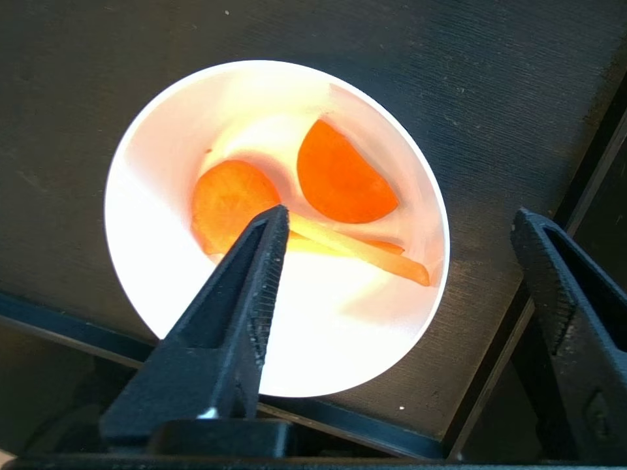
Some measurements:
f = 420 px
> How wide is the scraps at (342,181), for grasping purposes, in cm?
Somewhere near 3.1 cm.
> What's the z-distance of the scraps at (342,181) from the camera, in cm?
Its depth is about 17.9 cm.
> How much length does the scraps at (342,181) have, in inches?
I'd put the scraps at (342,181) at 1.7 in.
